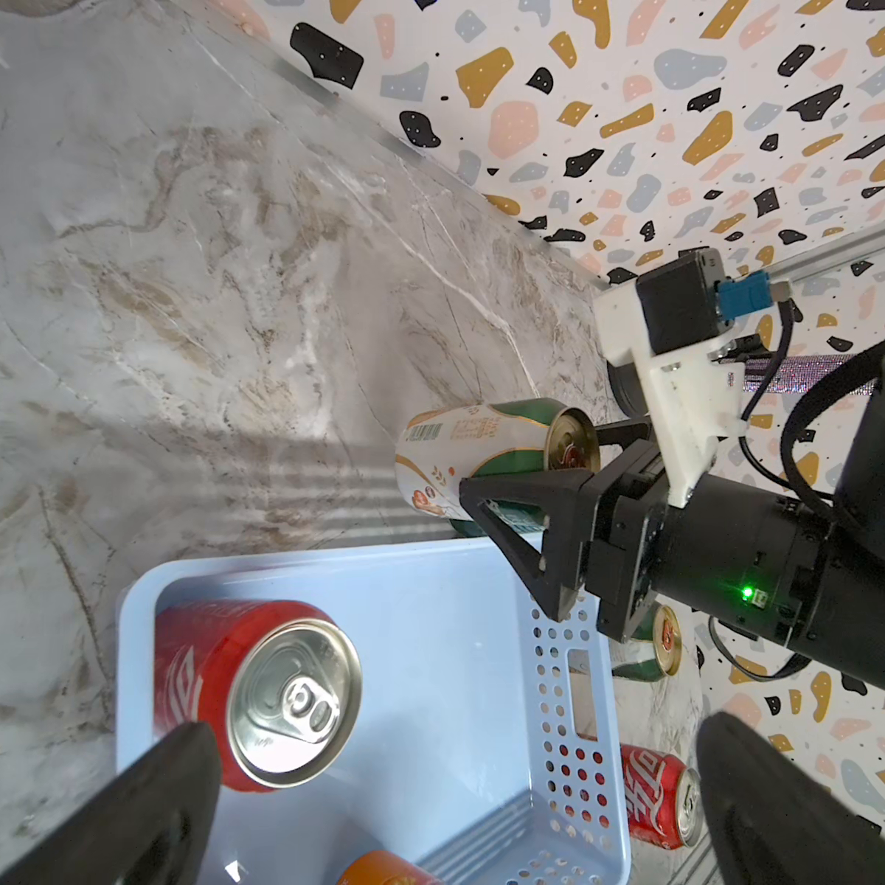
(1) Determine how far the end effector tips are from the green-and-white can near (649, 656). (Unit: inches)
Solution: around 13.8 inches
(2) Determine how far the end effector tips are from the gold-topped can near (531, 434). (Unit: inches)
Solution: around 6.4 inches
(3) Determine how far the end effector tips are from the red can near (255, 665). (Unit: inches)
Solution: around 4.3 inches
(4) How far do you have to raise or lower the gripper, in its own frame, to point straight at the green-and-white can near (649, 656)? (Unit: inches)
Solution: down 8.6 inches
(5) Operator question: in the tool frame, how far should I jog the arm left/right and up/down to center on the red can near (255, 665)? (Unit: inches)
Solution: left 2.8 inches; down 2.0 inches
